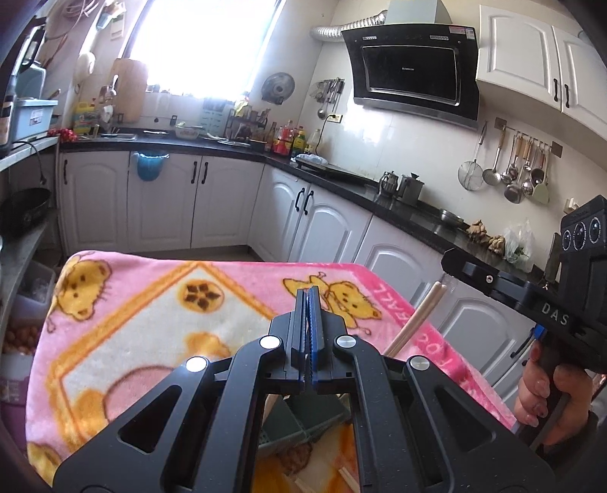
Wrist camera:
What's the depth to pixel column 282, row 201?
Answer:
Pixel column 282, row 201 sits about 130.9 cm away.
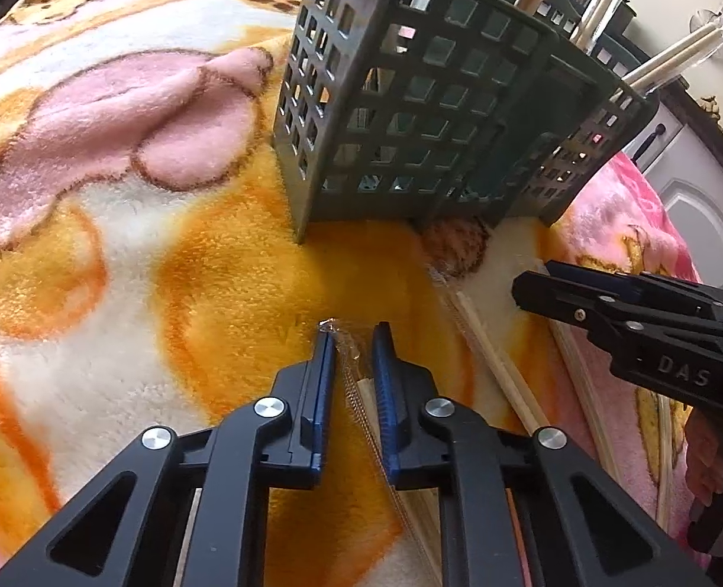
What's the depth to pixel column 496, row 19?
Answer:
Pixel column 496, row 19 sits about 7.6 cm away.
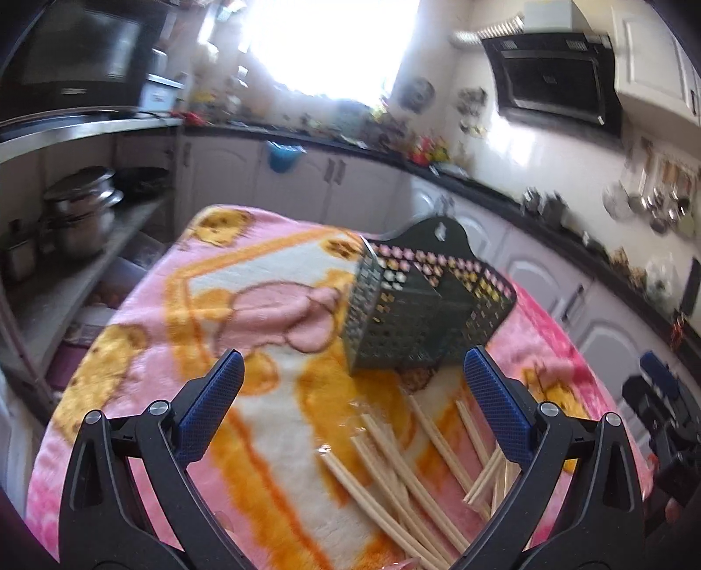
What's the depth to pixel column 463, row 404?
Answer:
Pixel column 463, row 404 sits about 25.4 cm away.
